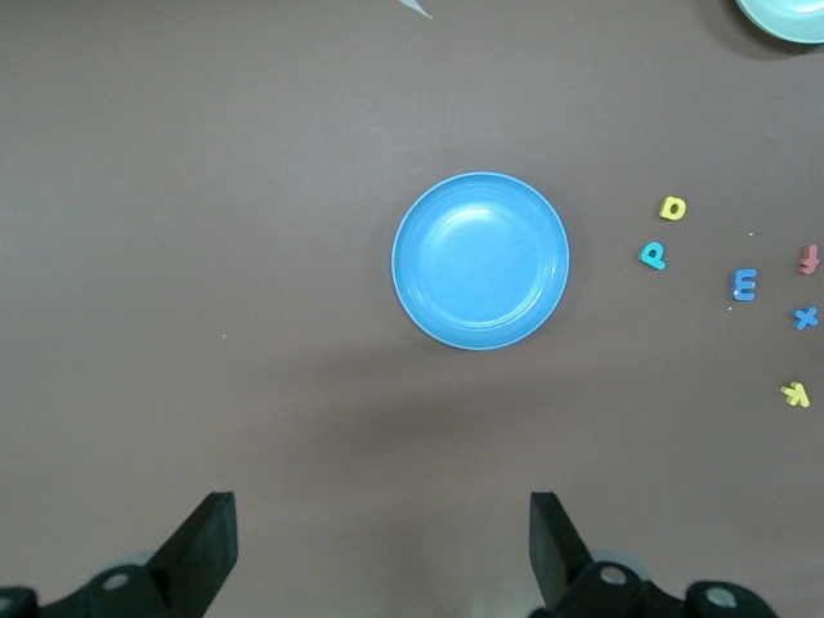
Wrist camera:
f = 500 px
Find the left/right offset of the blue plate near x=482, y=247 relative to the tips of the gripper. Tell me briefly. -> About 8.5 centimetres to the right, I think.
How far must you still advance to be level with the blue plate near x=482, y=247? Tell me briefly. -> 41.4 centimetres or so.
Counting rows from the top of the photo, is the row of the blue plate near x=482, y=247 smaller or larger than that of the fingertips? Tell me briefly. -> The row number is smaller for the blue plate near x=482, y=247.
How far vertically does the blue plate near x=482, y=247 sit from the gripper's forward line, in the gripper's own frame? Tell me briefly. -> Go 10.2 centimetres up.
